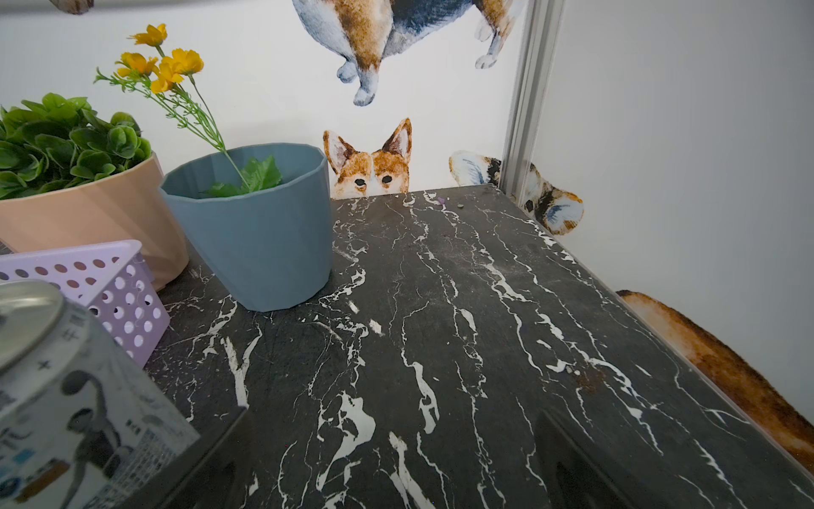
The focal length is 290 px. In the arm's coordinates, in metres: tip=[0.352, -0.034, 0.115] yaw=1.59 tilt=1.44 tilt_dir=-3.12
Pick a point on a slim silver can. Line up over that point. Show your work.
Slim silver can: pixel (91, 428)
Where the gripper would land: below the image
Offset right in the image ≈ -0.095 m
Offset up in the image ≈ -0.005 m (as if seen from straight overhead; perspective puts the point's pixel above the landing spot)
Image right, in the arm's axes = (cos(yaw), sin(yaw)) = (cos(1.59), sin(1.59)) = (-0.019, 1.000)
Image up, in the arm's axes = (-sin(yaw), cos(yaw)) = (-1.000, -0.019)
Move = offset right · image right + offset up · image up = -0.095 · (-0.019, 1.000) + (-0.005) · (-1.000, -0.019) = (0.007, -0.095) m
New position = tip + move = (0.352, -0.034) + (0.007, -0.095) = (0.359, -0.129) m
Distance to move = √(0.007² + (-0.095)²) = 0.095 m
Already lined up (within 0.02 m)? 0.095 ≥ 0.02, so no
